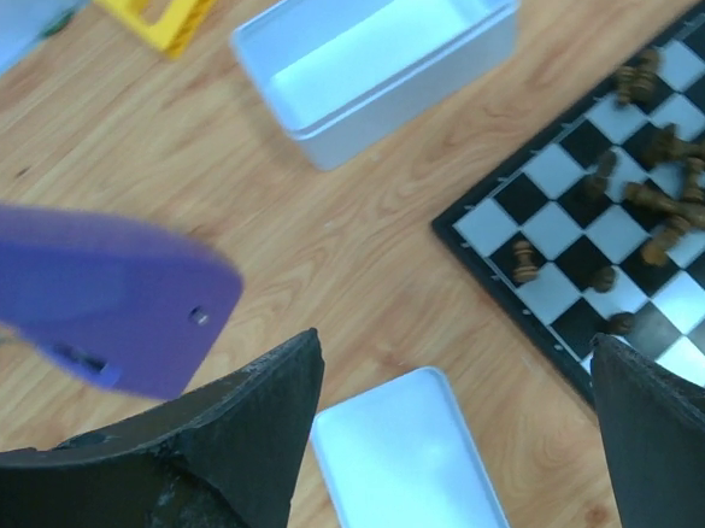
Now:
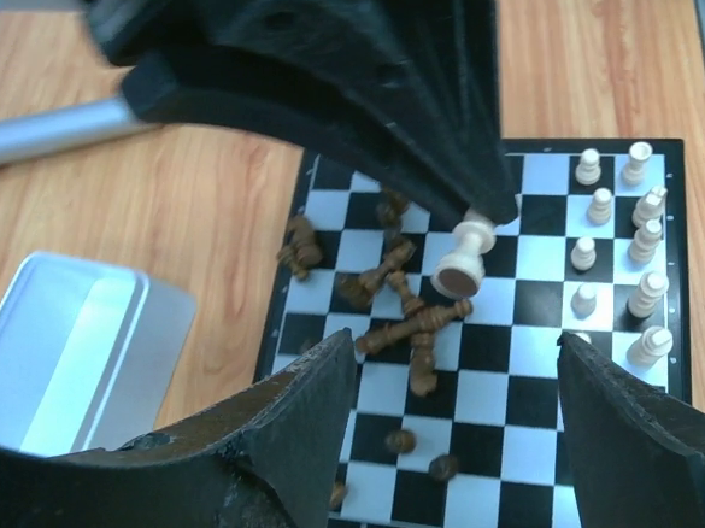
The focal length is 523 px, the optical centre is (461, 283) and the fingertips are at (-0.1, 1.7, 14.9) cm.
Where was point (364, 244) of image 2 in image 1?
[688, 117]
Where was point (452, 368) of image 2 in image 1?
[679, 264]
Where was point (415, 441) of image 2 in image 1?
[612, 289]
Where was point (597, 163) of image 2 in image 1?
out of view
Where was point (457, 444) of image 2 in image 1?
[639, 317]
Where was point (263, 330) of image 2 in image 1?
[555, 117]
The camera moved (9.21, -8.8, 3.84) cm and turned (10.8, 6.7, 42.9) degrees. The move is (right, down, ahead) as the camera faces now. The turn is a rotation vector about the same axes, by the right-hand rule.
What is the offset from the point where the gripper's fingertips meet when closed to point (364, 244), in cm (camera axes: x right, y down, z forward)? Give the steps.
Same point in image 1: (688, 117)
Lens distortion: small
Corrected for the turn = (688, 117) rotated by (-10.8, -6.7, -42.9) degrees = (490, 137)
Disparity in x = 490 − 364 = 126 px
Pixels from centre = 490 − 461 = 29 px
Depth = (focal length × move right − pixels from centre × move ahead) ÷ disparity = (523 × 9.21 − 29 × 3.84) ÷ 126 = (4816.83 − 111.36) ÷ 126 = 4705.47 ÷ 126 = 37.3 cm
Right of the camera = (x − centre x) × depth ÷ focal length = (364 − 461) × 37.3 ÷ 523 = -6.9 cm
Down from the camera = (y − centre y) × depth ÷ focal length = (244 − 283) × 37.3 ÷ 523 = -2.8 cm
From the fingertips = (right, down, depth) − fingertips = (-6.9, -2.8, 37.3) − (-0.1, 1.7, 14.9) = (-6.8, -4.5, 22.4) cm
Between the fingers? no
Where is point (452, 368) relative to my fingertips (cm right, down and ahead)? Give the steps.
Same point in image 1: (679, 264)
Lens distortion: small
Corrected for the turn = (679, 264) rotated by (-10.8, -6.7, -42.9) degrees = (580, 238)
Disparity in y = 238 − 368 = -130 px
Pixels from centre = 238 − 283 = -45 px
Depth = (focal length × move down − pixels from centre × move ahead) ÷ disparity = (523 × (-8.8) − (-45) × 3.84) ÷ (-130) = (-4602.4 − (-172.8)) ÷ (-130) = -4429.6 ÷ (-130) = 34.1 cm
Right of the camera = (x − centre x) × depth ÷ focal length = (452 − 461) × 34.1 ÷ 523 = -0.6 cm
Down from the camera = (y − centre y) × depth ÷ focal length = (368 − 283) × 34.1 ÷ 523 = 5.5 cm
From the fingertips = (right, down, depth) − fingertips = (-0.6, 5.5, 34.1) − (-0.1, 1.7, 14.9) = (-0.5, 3.8, 19.2) cm
Between the fingers? no
